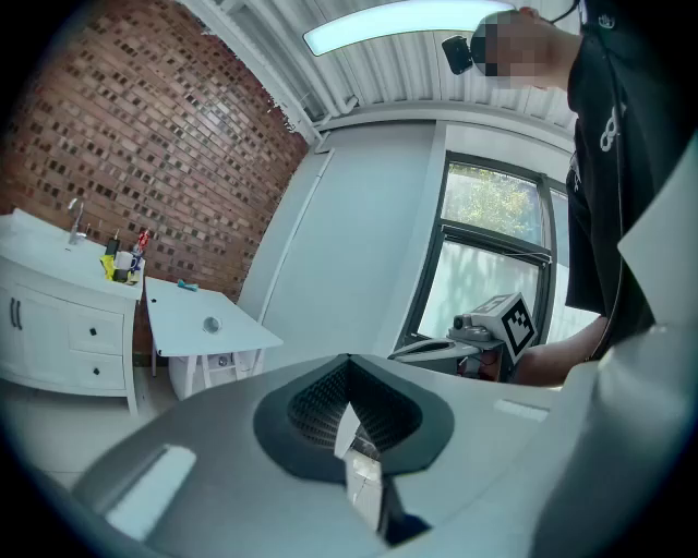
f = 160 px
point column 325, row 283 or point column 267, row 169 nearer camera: point column 325, row 283
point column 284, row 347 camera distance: 1.08 m
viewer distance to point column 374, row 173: 1.15 m
